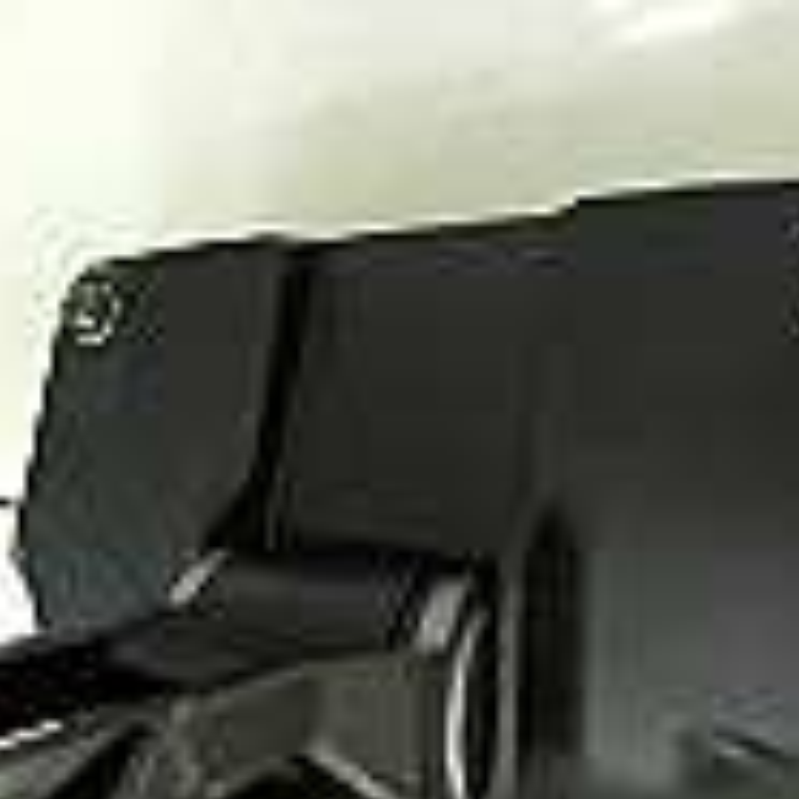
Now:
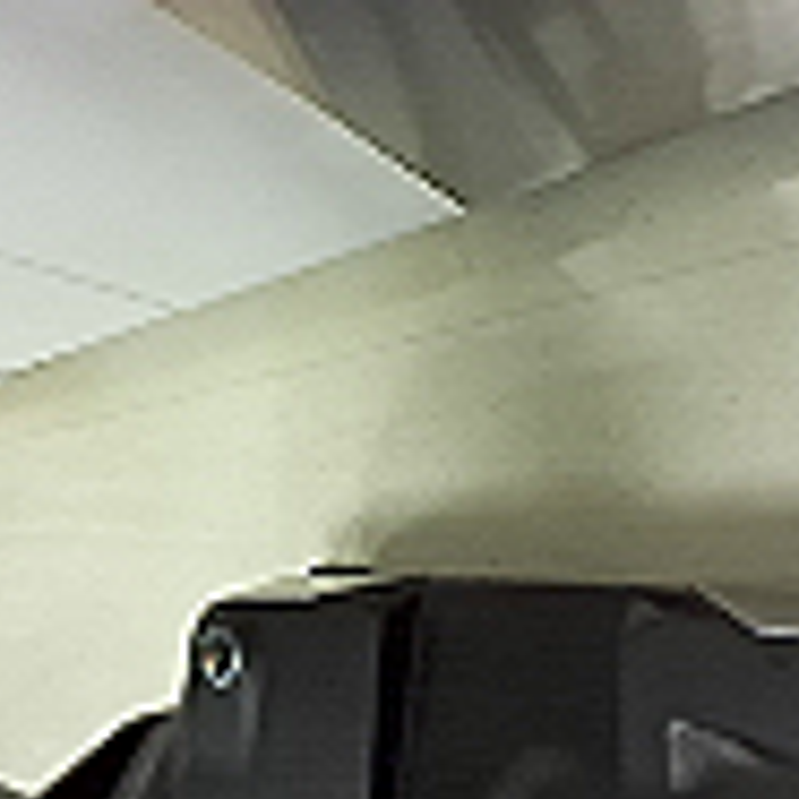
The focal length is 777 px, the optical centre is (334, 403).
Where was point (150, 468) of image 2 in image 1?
[8, 221]
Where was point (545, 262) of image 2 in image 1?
out of view
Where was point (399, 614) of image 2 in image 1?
[302, 253]
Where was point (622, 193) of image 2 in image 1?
out of view
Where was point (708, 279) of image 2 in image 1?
out of view
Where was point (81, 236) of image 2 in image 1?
out of view
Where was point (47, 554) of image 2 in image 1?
out of view
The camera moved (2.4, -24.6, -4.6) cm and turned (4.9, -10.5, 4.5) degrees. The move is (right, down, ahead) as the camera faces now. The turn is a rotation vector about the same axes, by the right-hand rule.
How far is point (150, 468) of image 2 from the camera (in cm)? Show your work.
Match in image 1: (8, 221)
Lens distortion: small
Without the rotation = (8, 221) rotated by (-4.9, 10.5, -4.5) degrees = (159, 317)
Disparity in y = 317 − 468 = -151 px
Pixels from centre = 317 − 403 = -86 px
Depth = (focal length × move down − pixels from centre × move ahead) ÷ disparity = (777 × (-24.6) − (-86) × (-4.6)) ÷ (-151) = (-19114.2 − 395.6) ÷ (-151) = -19509.8 ÷ (-151) = 129.2 cm
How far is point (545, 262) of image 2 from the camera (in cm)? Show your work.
Match in image 1: out of view, so can't triangulate
Estimated depth ≈ 87.8 cm
